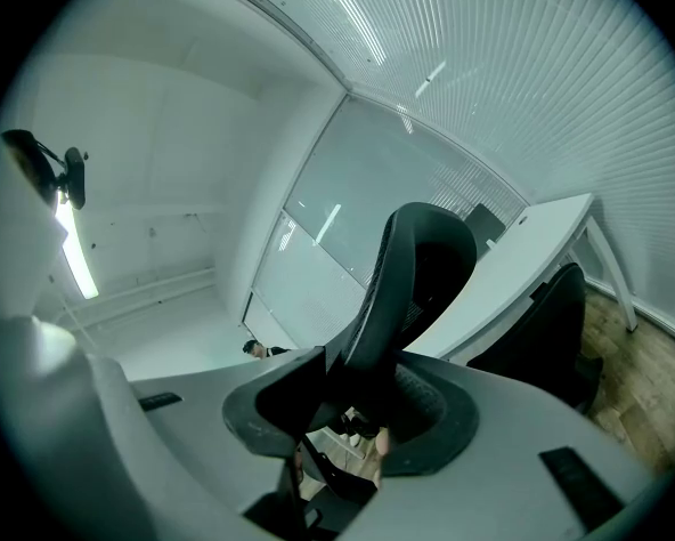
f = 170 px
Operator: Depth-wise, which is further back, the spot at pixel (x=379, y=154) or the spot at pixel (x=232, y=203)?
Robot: the spot at pixel (x=232, y=203)
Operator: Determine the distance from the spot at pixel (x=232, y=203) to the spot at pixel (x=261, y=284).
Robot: 1.19 m
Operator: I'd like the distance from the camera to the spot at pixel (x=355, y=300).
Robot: 1.48 m
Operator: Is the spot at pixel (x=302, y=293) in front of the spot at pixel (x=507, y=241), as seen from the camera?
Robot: no
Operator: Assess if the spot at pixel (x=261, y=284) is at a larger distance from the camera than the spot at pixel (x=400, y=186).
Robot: yes
